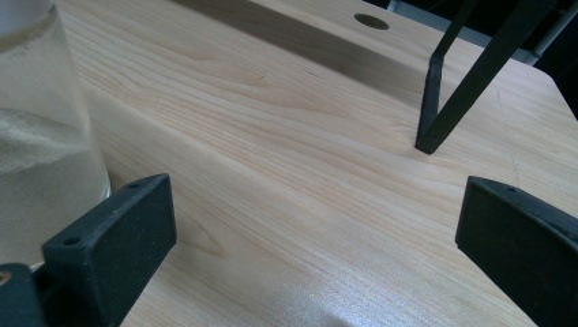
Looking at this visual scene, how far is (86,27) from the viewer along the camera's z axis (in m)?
0.254
